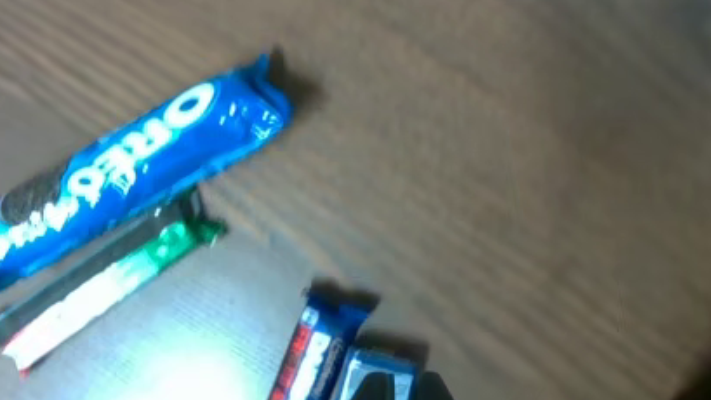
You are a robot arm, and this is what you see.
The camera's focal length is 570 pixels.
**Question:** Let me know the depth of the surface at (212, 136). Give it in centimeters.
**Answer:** Roughly 30 centimeters.

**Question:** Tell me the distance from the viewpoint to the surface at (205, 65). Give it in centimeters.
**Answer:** I'd estimate 34 centimeters.

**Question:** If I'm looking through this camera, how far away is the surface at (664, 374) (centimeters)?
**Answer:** It's roughly 32 centimeters from the lens.

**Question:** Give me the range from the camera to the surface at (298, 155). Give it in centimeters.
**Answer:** I'd estimate 33 centimeters.

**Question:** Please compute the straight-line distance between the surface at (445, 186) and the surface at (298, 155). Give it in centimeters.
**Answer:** ~9 centimeters

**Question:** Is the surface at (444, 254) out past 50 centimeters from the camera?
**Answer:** no

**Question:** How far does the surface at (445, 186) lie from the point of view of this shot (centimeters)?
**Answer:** 33 centimeters, roughly.

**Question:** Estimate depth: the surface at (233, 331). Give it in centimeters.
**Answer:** It's about 33 centimeters away.

